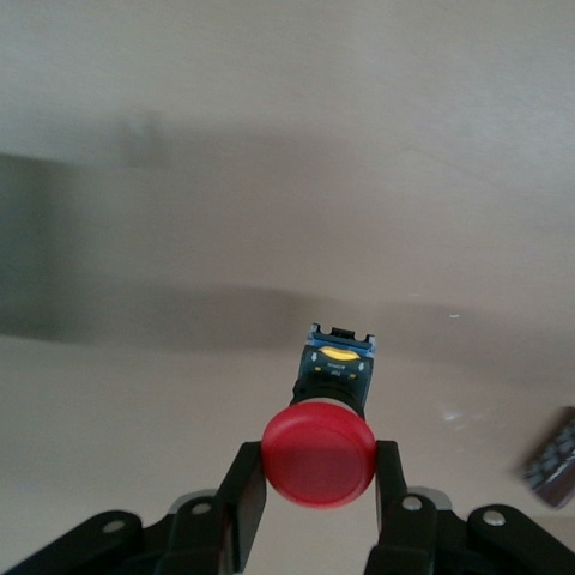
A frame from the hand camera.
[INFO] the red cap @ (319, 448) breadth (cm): 3.6
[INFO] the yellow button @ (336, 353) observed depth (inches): 7.2
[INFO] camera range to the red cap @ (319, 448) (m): 0.148
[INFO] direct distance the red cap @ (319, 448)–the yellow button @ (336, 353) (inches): 1.7
